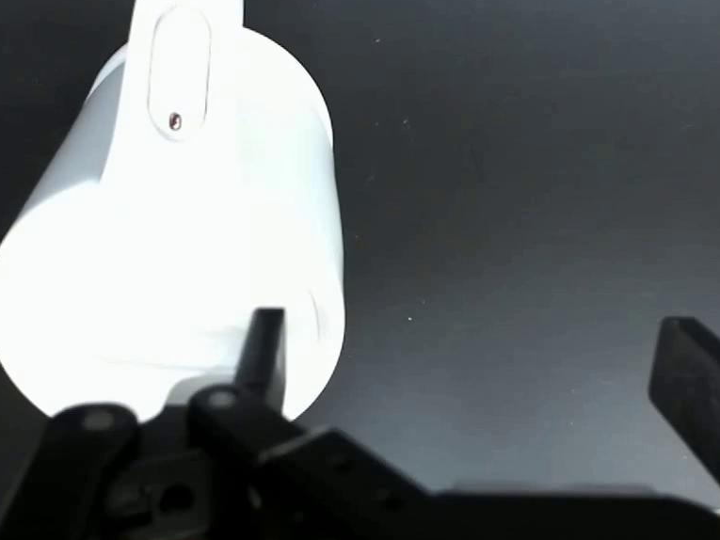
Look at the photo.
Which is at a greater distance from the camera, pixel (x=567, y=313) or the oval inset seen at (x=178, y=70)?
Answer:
pixel (x=567, y=313)
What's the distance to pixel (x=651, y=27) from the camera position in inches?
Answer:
15.2 in
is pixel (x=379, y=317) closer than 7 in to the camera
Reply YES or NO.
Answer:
NO
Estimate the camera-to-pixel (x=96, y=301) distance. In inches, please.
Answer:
9.0 in
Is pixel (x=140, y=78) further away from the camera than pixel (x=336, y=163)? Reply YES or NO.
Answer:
NO
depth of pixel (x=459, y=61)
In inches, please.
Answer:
15.1 in
